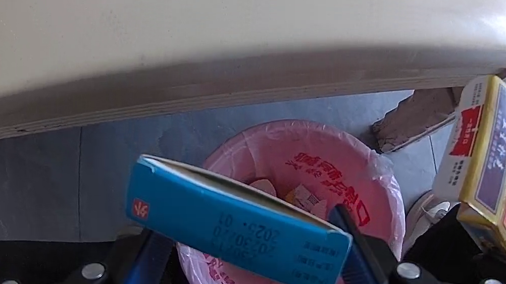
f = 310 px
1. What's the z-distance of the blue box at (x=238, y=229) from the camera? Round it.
7 cm
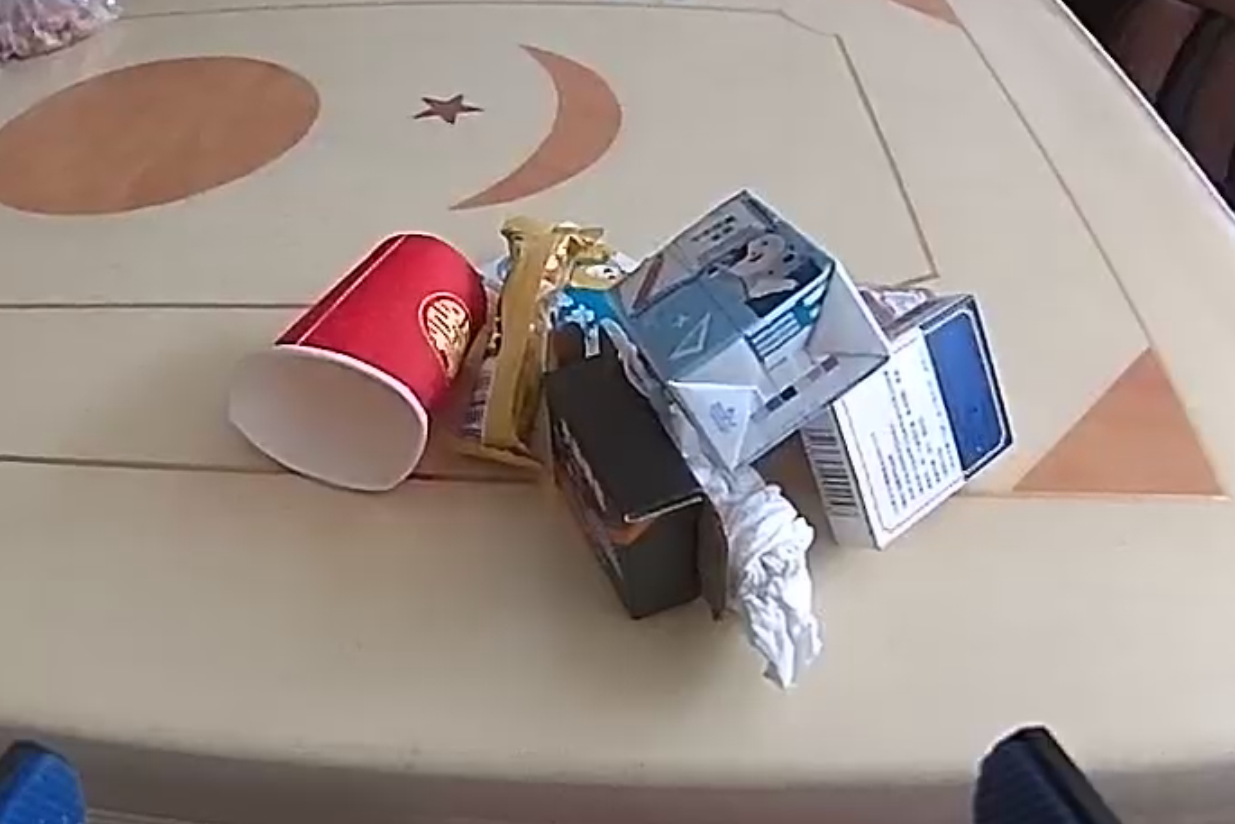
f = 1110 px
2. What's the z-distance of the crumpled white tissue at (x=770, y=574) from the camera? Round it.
33 cm
